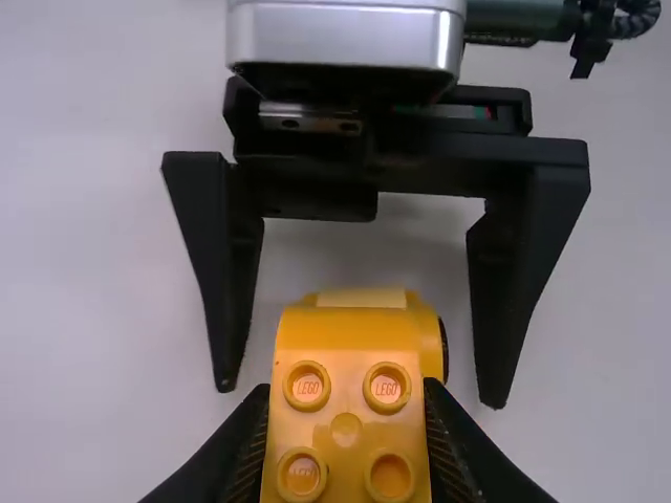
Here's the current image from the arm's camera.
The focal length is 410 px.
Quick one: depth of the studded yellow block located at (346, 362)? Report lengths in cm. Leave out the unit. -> 8.6
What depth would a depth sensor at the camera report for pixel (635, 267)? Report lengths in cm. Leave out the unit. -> 19.3
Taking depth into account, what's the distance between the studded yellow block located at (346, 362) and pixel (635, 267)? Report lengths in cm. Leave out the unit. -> 17.6
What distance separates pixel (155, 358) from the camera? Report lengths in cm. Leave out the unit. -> 17.7
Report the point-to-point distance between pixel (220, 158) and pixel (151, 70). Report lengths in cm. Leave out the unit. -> 23.9
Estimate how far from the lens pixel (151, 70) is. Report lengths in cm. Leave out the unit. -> 30.7
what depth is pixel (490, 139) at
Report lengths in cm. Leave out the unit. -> 12.6
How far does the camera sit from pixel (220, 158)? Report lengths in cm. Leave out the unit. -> 12.5
